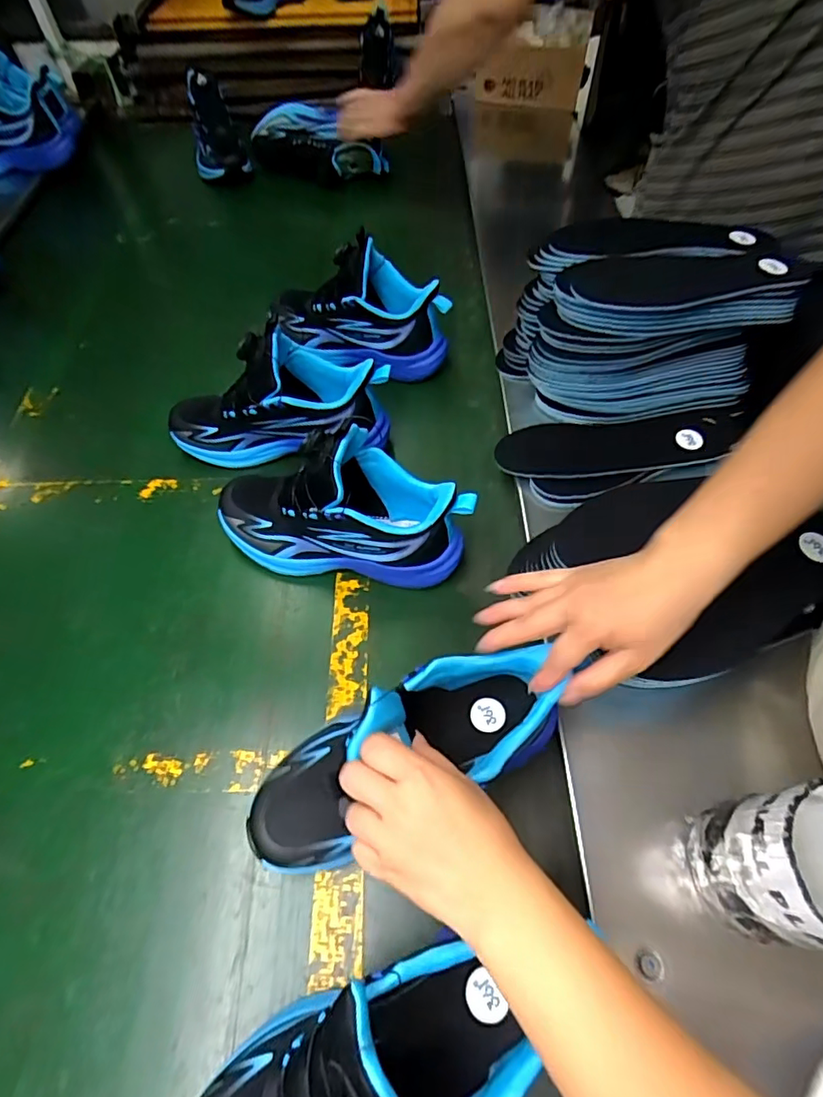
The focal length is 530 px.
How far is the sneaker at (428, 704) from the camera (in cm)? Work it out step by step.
Edge pixels: (255, 856), (564, 681)
Physical size across the line of sight ≈ 24.6 cm
Size in the image = sqrt((564 - 255)^2 + (856 - 681)^2) = 355 px
Distance = focal length * physical size / size in the image = 530 * 24.6 / 355 = 36.7 cm
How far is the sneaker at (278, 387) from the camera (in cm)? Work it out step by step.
Edge pixels: (171, 408), (373, 378)
Physical size across the line of sight ≈ 22.0 cm
Size in the image = sqrt((373 - 171)^2 + (408 - 378)^2) = 204 px
Distance = focal length * physical size / size in the image = 530 * 22.0 / 204 = 57.2 cm
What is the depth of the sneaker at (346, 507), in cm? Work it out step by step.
Edge pixels: (222, 489), (473, 512)
Physical size across the line of sight ≈ 23.6 cm
Size in the image = sqrt((473 - 222)^2 + (512 - 489)^2) = 252 px
Distance = focal length * physical size / size in the image = 530 * 23.6 / 252 = 49.6 cm
